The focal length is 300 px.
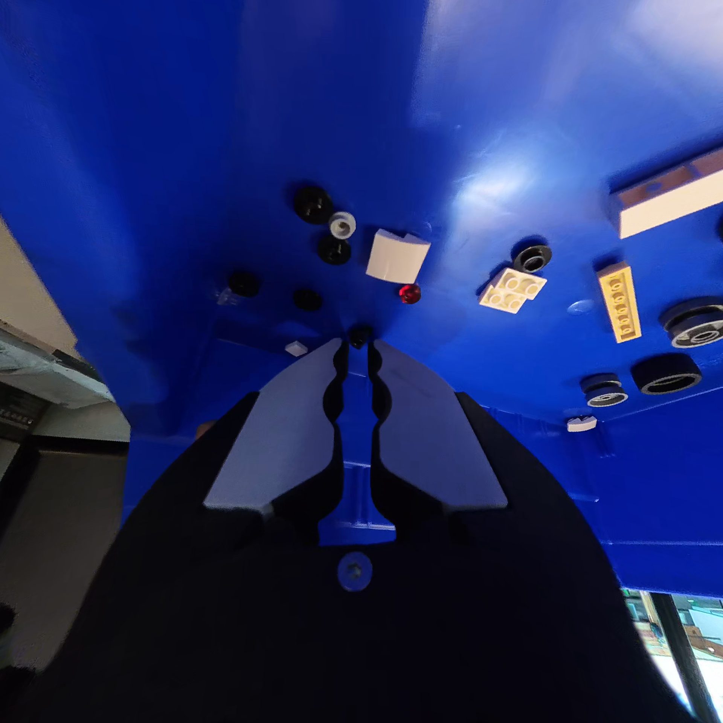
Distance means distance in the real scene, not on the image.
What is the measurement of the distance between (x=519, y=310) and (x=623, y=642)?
10.4cm

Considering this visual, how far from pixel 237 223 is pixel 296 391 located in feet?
0.182

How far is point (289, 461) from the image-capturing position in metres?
0.073

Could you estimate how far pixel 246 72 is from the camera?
6.4 cm

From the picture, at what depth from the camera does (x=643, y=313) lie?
0.400 feet

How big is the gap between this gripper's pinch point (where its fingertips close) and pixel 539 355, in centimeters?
9.1

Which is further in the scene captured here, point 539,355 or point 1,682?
point 539,355

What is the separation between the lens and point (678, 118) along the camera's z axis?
2.70 inches

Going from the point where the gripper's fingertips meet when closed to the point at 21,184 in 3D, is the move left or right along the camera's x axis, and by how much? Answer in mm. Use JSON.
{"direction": "left", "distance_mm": 41}

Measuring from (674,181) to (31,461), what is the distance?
2.113 ft

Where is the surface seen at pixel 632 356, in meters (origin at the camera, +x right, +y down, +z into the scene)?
(0.133, -0.002, 0.149)

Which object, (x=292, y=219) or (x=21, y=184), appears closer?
(x=21, y=184)

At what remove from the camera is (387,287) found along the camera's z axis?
115 millimetres

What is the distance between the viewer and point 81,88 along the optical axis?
0.033m

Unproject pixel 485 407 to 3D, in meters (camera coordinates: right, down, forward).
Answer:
(0.084, 0.031, 0.205)

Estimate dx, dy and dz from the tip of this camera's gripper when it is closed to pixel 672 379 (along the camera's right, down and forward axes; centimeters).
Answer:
(15.8, 1.8, 0.8)

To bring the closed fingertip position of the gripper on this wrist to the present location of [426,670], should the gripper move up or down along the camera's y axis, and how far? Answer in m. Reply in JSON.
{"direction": "down", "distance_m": 0.049}

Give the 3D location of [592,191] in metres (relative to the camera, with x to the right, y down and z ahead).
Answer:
(0.063, -0.047, 0.083)

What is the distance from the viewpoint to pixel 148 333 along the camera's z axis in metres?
0.069

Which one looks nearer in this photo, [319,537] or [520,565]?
[520,565]

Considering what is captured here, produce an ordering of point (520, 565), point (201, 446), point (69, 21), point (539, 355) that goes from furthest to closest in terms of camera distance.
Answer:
point (539, 355)
point (201, 446)
point (520, 565)
point (69, 21)

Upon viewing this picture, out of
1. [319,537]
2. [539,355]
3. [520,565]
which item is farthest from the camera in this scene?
[539,355]

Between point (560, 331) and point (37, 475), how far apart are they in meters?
0.611

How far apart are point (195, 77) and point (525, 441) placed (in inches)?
9.25

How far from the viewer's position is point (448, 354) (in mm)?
153

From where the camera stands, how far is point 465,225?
0.305ft

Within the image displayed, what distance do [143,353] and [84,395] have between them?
2347mm
